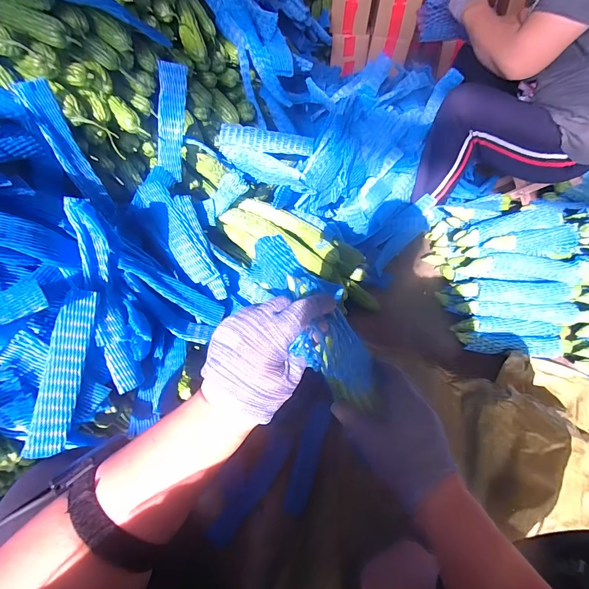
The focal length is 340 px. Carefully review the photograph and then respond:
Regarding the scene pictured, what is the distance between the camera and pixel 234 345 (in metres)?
0.284

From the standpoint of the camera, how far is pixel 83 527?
246 mm

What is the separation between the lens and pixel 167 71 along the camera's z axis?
704mm

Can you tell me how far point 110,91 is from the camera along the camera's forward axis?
2.317ft

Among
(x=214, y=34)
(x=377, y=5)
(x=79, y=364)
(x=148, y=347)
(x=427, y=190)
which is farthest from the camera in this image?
(x=377, y=5)

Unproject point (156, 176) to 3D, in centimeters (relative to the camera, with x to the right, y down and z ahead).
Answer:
(-31.7, -27.0, 78.0)

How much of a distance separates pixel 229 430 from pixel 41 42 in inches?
30.27

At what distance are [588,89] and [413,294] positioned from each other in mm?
655

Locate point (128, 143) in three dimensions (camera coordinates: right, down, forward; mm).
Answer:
(-390, -354, 798)

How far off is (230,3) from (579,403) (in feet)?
4.182

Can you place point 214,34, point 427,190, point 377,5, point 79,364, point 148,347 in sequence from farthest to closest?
point 377,5 → point 427,190 → point 214,34 → point 148,347 → point 79,364

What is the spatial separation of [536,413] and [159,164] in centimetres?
101.3

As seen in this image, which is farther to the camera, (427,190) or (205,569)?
(427,190)

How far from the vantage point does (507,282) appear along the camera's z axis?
911 millimetres

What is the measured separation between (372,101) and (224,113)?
1.449 ft

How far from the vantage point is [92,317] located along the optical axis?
53.7 centimetres

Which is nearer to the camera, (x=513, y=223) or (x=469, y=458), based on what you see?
(x=469, y=458)

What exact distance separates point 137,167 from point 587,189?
142.2 centimetres

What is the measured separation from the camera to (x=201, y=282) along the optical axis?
28.99 inches

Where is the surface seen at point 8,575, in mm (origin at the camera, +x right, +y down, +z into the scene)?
(-198, 195, 235)

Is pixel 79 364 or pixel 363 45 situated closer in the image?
pixel 79 364

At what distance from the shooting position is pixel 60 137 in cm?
63.5

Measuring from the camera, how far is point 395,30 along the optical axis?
144.4 centimetres
